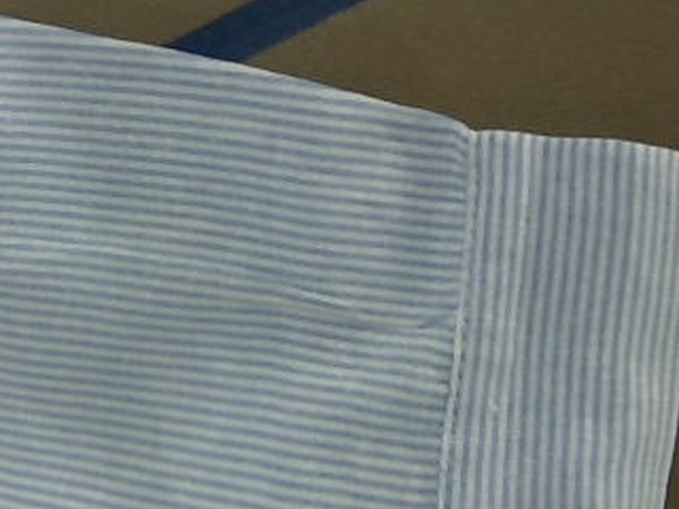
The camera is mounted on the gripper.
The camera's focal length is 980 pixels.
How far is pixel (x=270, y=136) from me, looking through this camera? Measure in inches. roughly 7.3in
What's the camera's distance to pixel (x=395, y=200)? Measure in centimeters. roughly 18.3cm
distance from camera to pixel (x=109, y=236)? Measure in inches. roughly 7.7in
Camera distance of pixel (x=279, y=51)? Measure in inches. roughly 7.5in
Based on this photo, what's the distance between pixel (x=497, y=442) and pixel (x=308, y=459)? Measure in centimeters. roughly 3.5cm
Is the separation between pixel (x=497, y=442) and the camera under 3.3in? no
